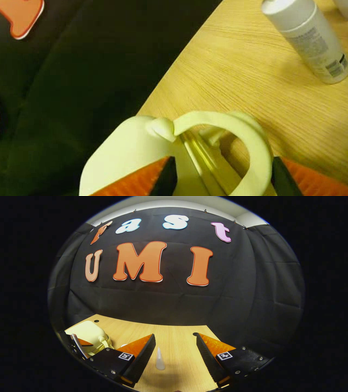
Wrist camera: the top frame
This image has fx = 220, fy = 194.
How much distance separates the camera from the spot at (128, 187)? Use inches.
4.6 in.
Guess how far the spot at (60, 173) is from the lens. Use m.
0.668 m.
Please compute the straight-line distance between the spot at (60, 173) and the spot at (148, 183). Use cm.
72.8 cm.
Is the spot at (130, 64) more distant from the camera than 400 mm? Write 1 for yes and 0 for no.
1
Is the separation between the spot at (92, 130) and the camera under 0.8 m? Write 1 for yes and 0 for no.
1
